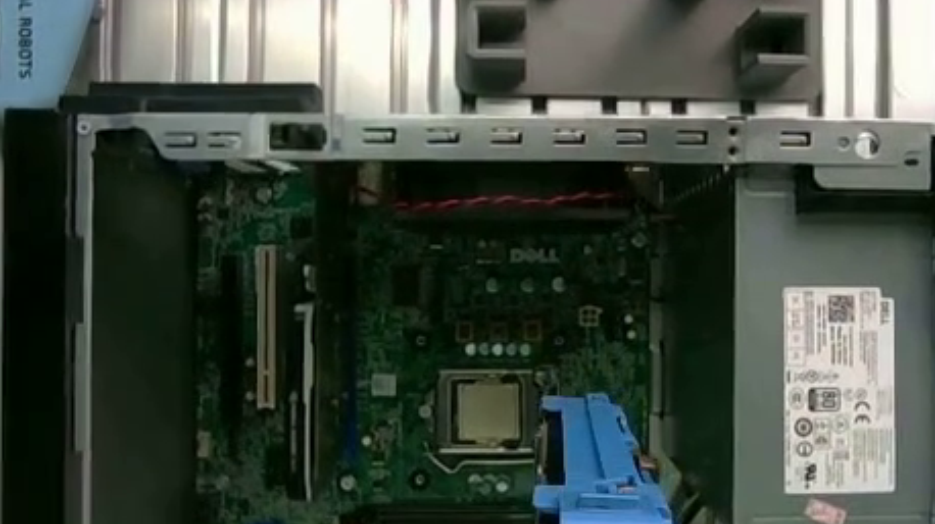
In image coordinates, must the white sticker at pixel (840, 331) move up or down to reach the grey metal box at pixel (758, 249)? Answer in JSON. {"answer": "up"}
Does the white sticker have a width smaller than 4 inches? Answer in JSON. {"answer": true}
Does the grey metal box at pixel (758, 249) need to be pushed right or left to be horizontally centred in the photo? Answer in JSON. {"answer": "left"}
